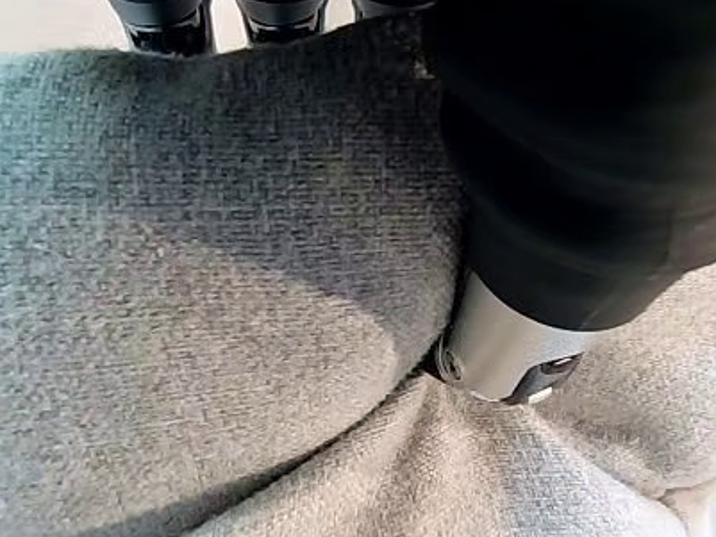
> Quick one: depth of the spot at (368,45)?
I'd estimate 8.0 centimetres.
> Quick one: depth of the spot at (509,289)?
I'd estimate 7.1 centimetres.
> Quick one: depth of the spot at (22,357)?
I'd estimate 8.6 centimetres.
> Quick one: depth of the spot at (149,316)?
I'd estimate 7.7 centimetres.
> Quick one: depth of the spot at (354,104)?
I'd estimate 7.7 centimetres.
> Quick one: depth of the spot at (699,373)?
I'd estimate 10.5 centimetres.
